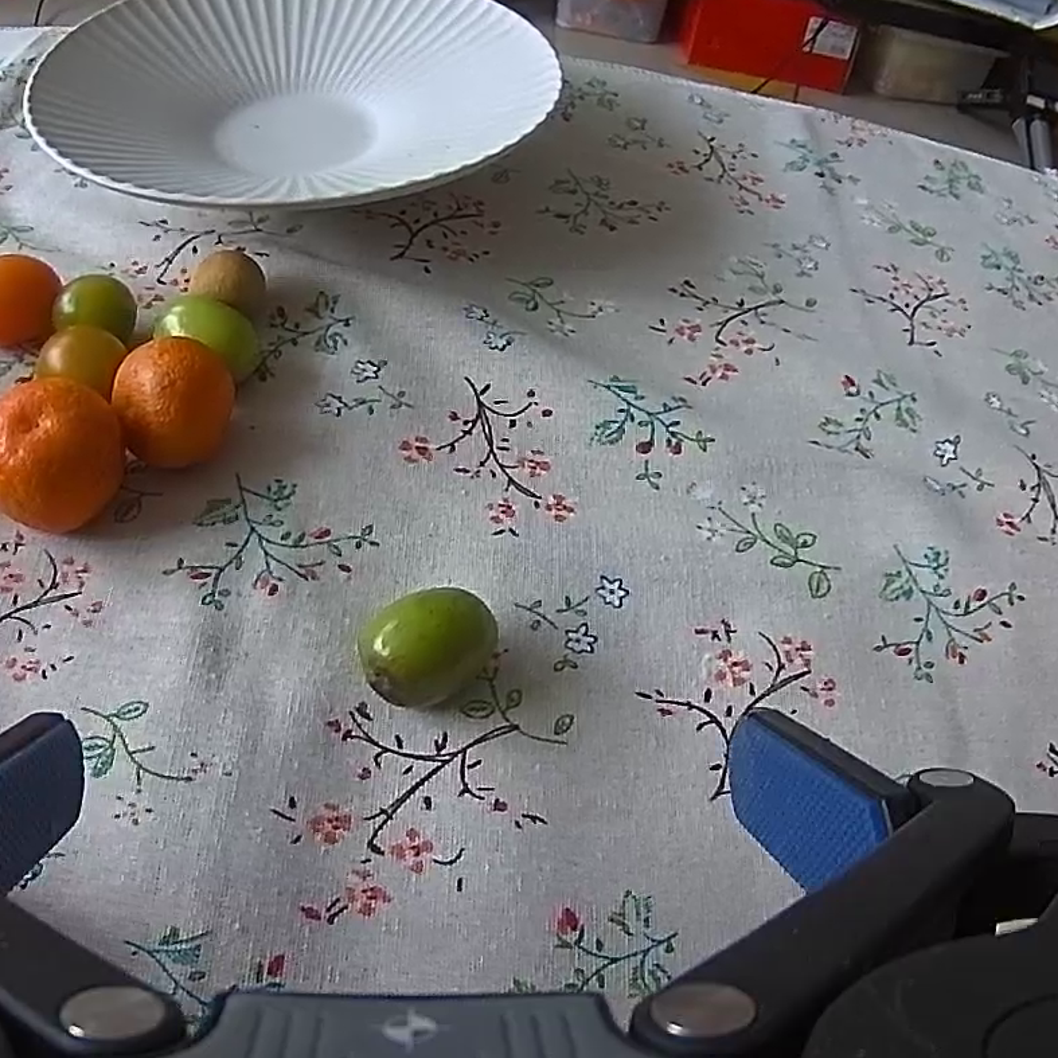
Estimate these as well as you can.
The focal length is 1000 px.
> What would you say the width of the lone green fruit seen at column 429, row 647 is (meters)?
0.033 meters.
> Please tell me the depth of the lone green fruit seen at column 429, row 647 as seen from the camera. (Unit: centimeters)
22.8 centimeters.
